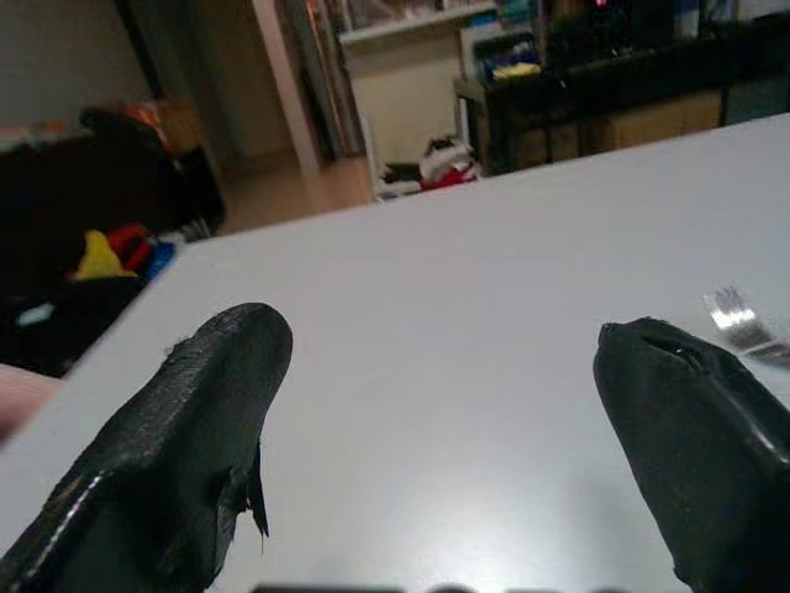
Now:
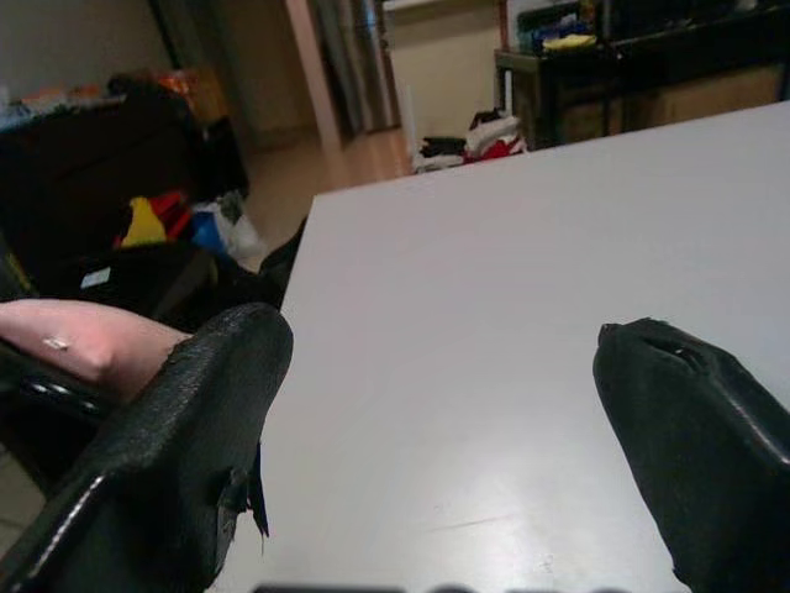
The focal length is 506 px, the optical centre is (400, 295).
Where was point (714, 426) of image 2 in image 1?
on the gripper
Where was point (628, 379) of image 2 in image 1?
on the gripper
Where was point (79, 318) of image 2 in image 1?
out of view
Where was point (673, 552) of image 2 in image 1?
on the gripper
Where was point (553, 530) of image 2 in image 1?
out of view
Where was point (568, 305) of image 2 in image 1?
[333, 377]
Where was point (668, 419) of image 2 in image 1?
on the gripper
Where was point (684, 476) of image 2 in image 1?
on the gripper
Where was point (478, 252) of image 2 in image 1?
[295, 313]
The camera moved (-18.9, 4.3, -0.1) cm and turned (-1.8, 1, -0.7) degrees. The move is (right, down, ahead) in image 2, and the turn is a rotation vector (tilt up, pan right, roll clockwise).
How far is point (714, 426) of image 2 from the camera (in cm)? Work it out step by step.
Same point in image 1: it moves with the camera, so can't triangulate
Estimated depth ~ 6.9 cm
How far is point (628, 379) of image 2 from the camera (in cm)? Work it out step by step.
Same point in image 1: it moves with the camera, so can't triangulate
Estimated depth ~ 8.8 cm
